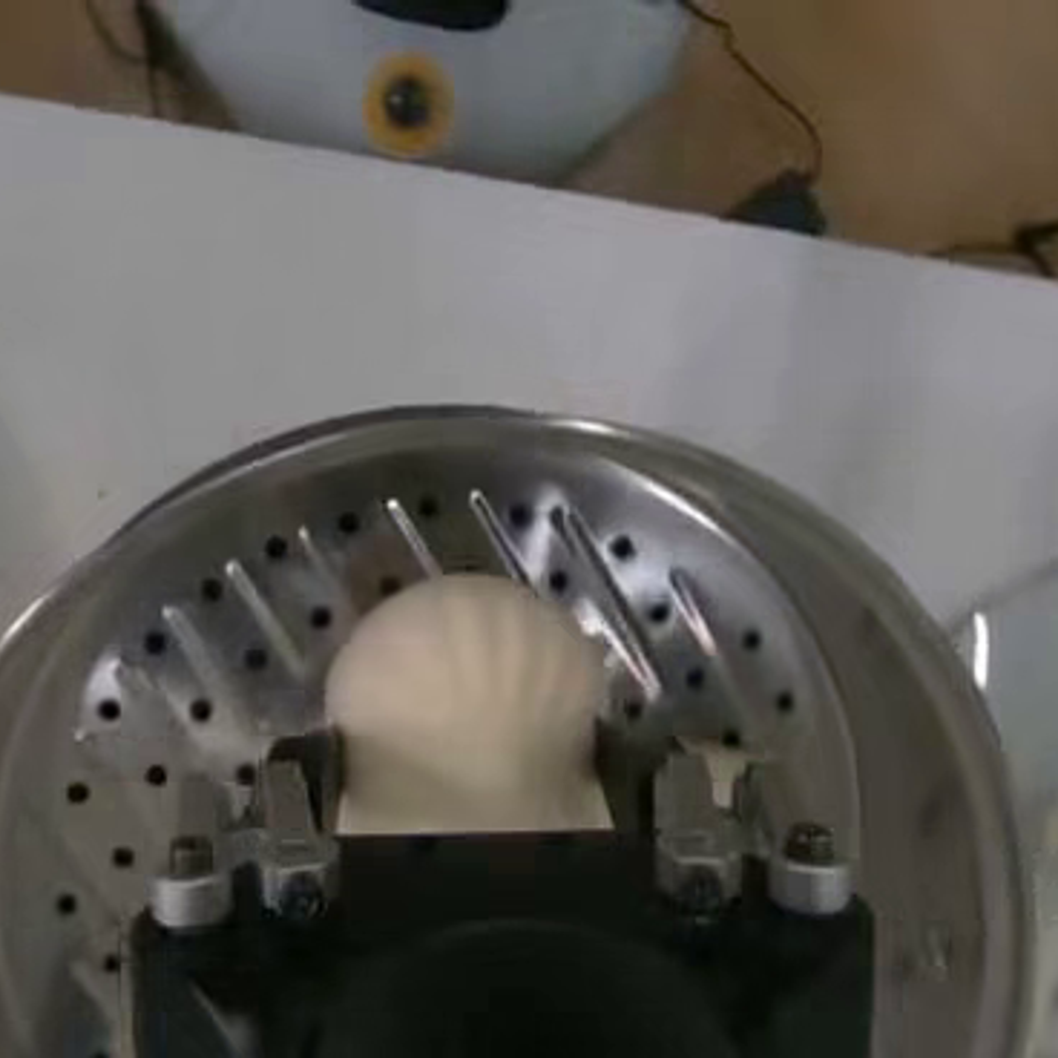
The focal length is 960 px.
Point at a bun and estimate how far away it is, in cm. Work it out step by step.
Position in the image: (470, 677)
Edge pixels: (326, 705), (604, 700)
Apparent span = √((604 − 326)² + (705 − 700)²) = 278 px
Real span ≈ 7.0 cm
Distance from the camera = focal length × real span ÷ apparent span = 960 × 7.0 ÷ 278 = 24.2 cm
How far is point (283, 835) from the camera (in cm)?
15.5
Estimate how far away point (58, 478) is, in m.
0.418
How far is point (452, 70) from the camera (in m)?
0.903
